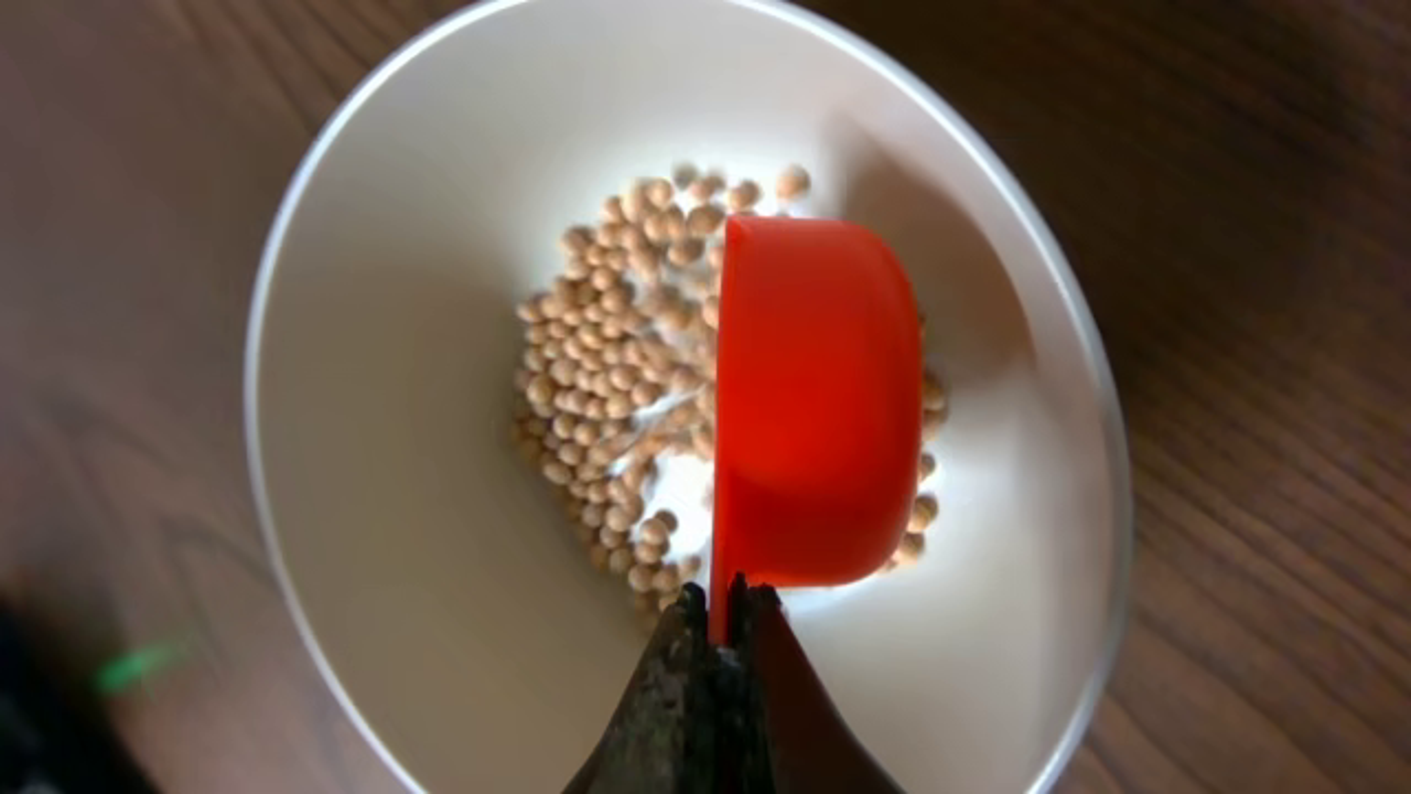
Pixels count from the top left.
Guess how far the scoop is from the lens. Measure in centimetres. 9.7
